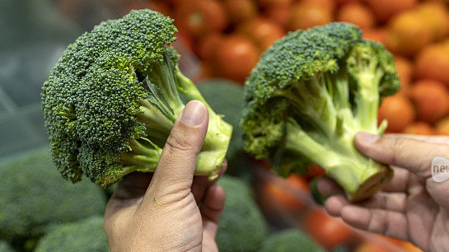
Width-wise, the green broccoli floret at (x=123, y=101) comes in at 12.8 cm.
